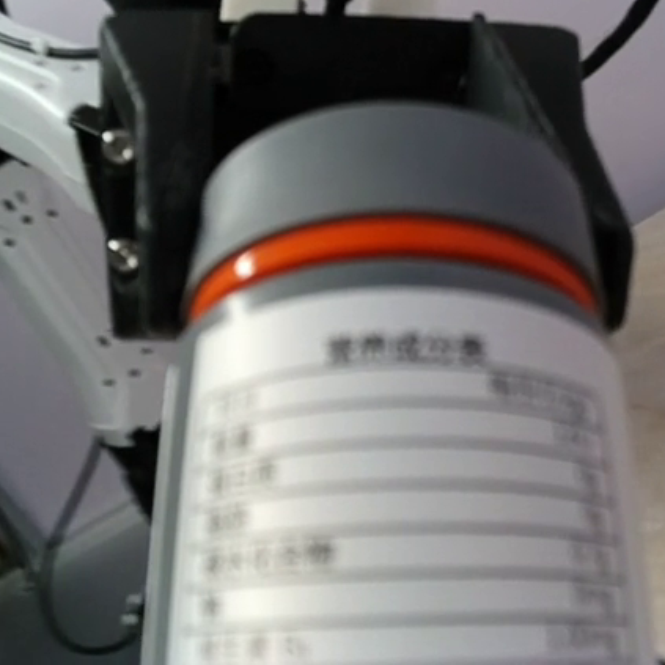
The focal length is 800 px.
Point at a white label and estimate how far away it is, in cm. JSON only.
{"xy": [407, 464], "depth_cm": 6.4}
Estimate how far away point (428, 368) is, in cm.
6.8
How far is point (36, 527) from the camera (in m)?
0.803
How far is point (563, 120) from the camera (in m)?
0.125
